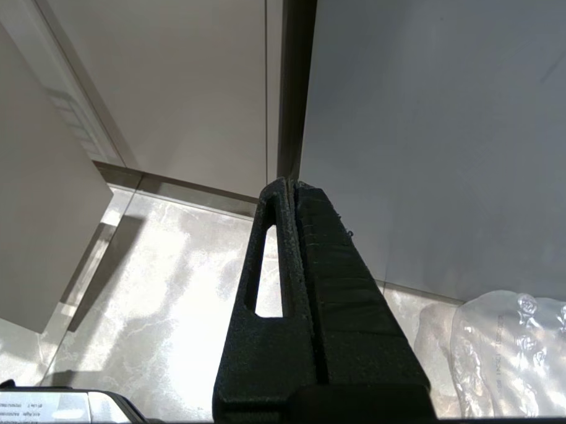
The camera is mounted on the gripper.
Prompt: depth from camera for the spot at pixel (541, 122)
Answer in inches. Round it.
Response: About 15 in.

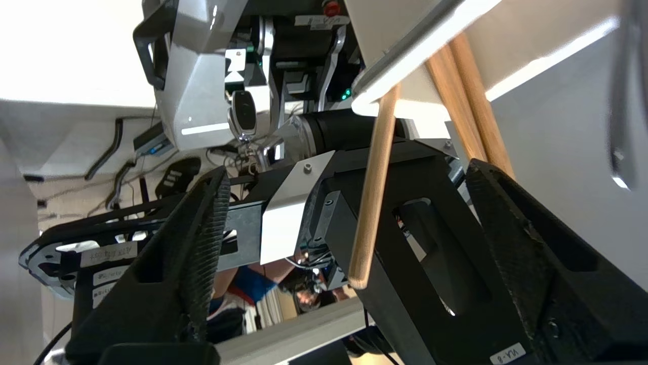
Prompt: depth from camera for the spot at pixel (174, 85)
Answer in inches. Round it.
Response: About 23 in.

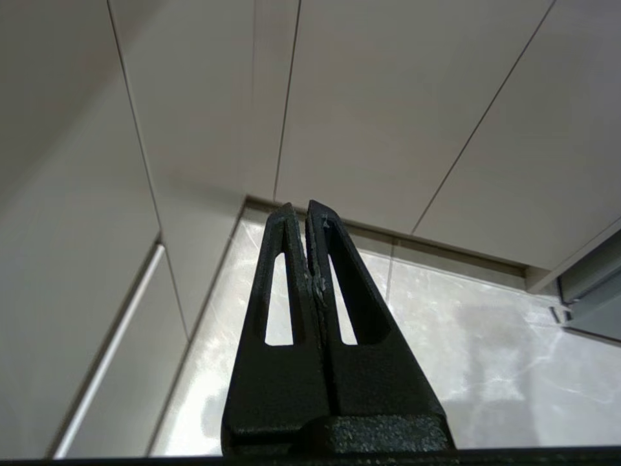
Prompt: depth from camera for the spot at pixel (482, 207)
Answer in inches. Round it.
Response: About 34 in.

